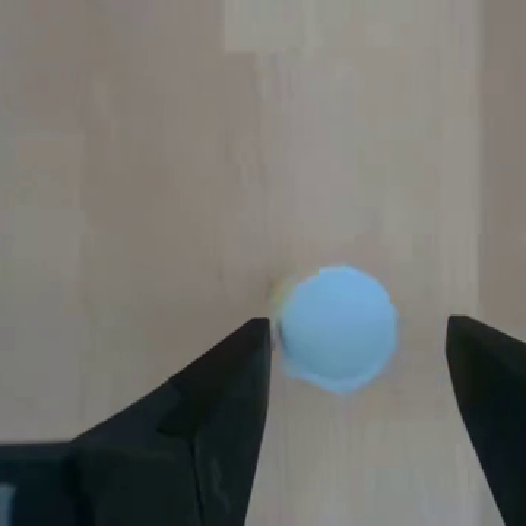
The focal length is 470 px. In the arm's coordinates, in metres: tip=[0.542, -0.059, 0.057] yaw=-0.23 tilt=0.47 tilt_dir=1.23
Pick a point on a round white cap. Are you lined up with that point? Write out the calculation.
Round white cap: at (338, 329)
Where the gripper would land: (355, 336)
Gap right in the image ≈ -0.005 m
Gap up in the image ≈ 0.002 m
Image right, in the arm's axes = (cos(yaw), sin(yaw)) = (cos(-0.23), sin(-0.23)) = (0.974, -0.228)
Image up, in the arm's axes = (-sin(yaw), cos(yaw)) = (0.228, 0.974)
Move = gap right · image right + gap up · image up = -0.005 · (0.974, -0.228) + 0.002 · (0.228, 0.974) = (-0.004, 0.003) m
Target = tip + move = (0.542, -0.059) + (-0.004, 0.003) = (0.538, -0.056) m
Length of the move = √((-0.004)² + 0.003²) = 0.005 m
Lined up (within 0.02 m)? 0.005 < 0.02, so yes
